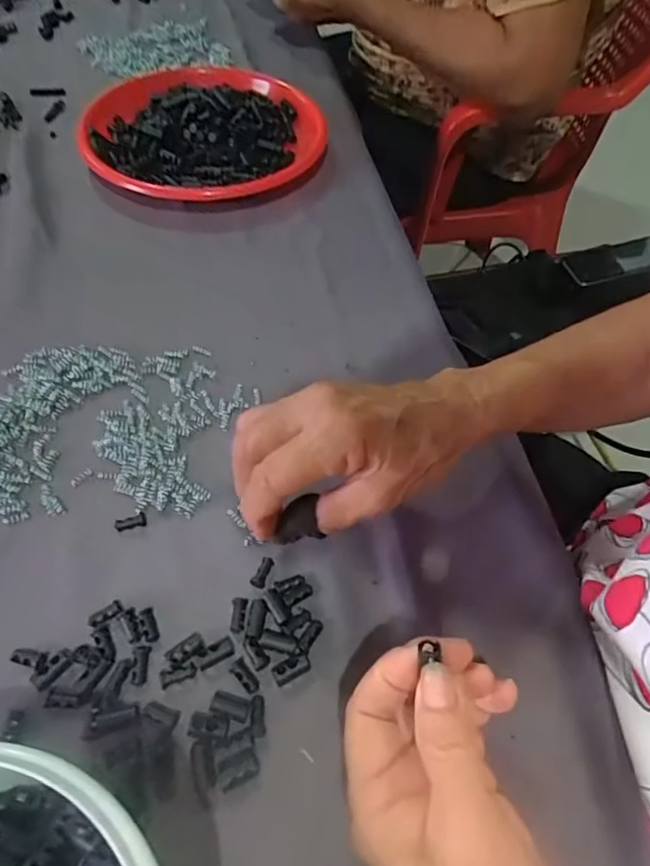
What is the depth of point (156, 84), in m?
0.512
